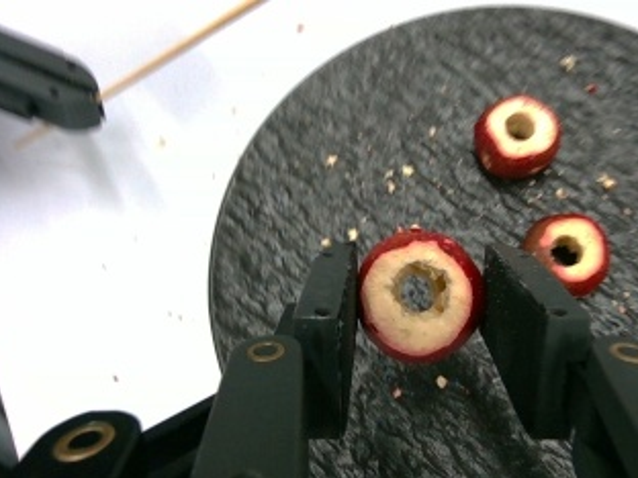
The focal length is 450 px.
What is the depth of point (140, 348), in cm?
19.1
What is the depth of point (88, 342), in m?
0.20
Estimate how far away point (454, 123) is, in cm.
18.5
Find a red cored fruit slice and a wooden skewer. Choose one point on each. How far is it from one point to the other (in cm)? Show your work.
Red cored fruit slice: at (518, 131), depth ≈ 16.5 cm
Wooden skewer: at (140, 74), depth ≈ 23.9 cm
Gap in the image plane ≈ 18.9 cm
Depth gap = 23.9 - 16.5 = 7.4 cm
Total distance = √(gap in the image plane² + depth gap²) = √(18.9² + 7.4²) = 20.3 cm
